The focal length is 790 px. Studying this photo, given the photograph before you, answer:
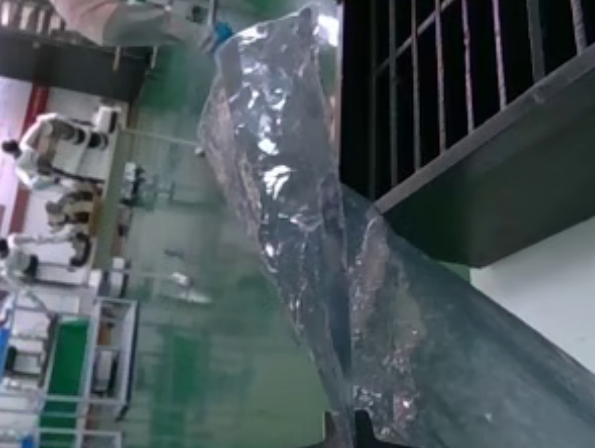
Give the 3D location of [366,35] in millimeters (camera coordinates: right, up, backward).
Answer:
(65, 179, -740)

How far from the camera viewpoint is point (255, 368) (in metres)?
3.839

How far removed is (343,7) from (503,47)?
25.9 cm

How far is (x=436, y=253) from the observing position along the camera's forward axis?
0.686m

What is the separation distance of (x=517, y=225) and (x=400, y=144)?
0.115m

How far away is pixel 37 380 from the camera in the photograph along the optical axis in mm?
6696

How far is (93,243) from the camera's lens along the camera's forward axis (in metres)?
4.838

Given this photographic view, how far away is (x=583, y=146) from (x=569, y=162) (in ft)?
0.080

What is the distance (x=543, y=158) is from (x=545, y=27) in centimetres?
8.4

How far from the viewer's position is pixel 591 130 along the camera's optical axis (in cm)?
46.9

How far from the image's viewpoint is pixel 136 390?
6531mm

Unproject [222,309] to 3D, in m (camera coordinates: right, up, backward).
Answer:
(-0.418, -0.476, -4.556)

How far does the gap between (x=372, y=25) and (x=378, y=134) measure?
117 millimetres

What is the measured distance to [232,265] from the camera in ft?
14.714

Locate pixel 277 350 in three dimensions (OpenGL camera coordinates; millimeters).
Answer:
(-87, -554, -3603)

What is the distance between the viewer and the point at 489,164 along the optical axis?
1.676ft

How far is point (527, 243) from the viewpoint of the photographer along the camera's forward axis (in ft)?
2.171

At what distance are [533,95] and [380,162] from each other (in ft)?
0.827
